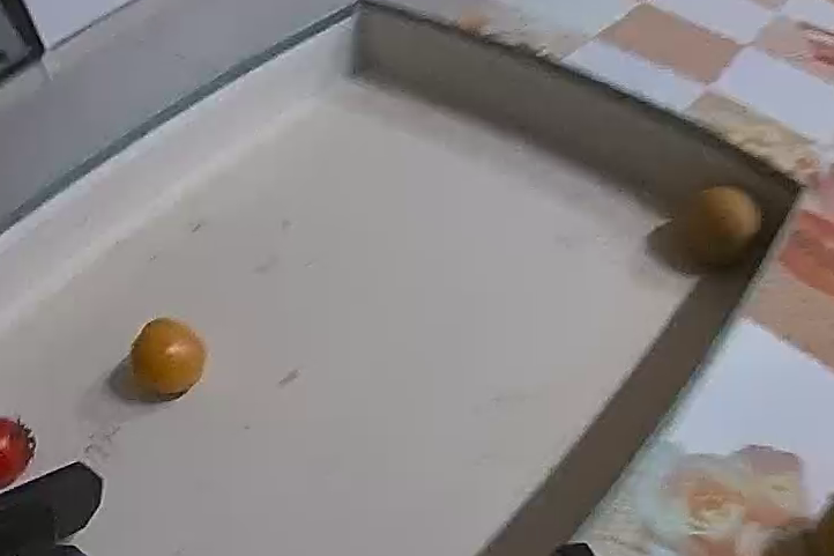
Q: What's the actual width across the tan round fruit at 169,351 in millimetres?
A: Approximately 21 millimetres
Q: Estimate the camera's range to the tan round fruit at 169,351. Answer in millimetres.
A: Approximately 196 millimetres
Q: What's the depth to the brown fruit at 721,221 in millimetres?
A: Approximately 196 millimetres
